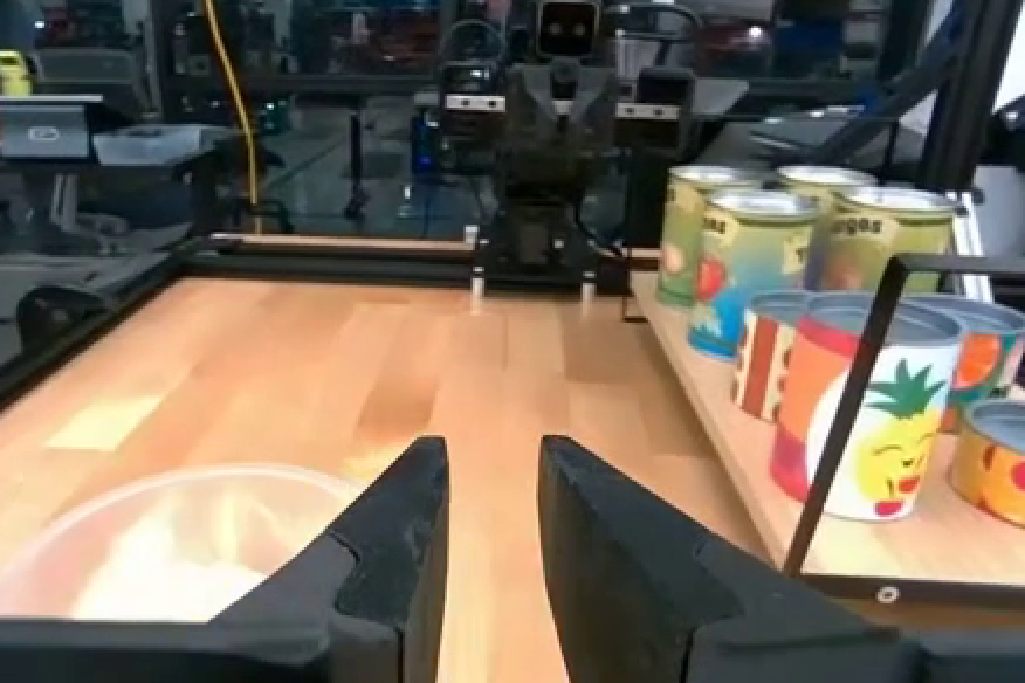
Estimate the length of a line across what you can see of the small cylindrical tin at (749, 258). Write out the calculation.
Actual size ≈ 10.8 cm
Endpoints: (729, 357), (764, 192)
Size in the image = sqrt((764 - 729)^2 + (357 - 192)^2) = 169 px
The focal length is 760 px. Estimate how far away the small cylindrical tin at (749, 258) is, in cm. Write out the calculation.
Depth = focal length * actual size / size in the image = 760 * 10.8 / 169 = 48.6 cm
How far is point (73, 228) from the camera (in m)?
2.975
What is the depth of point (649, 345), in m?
0.629
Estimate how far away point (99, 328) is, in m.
0.631
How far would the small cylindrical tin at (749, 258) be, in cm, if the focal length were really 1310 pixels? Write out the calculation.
Depth = focal length * actual size / size in the image = 1310 * 10.8 / 169 = 83.7 cm
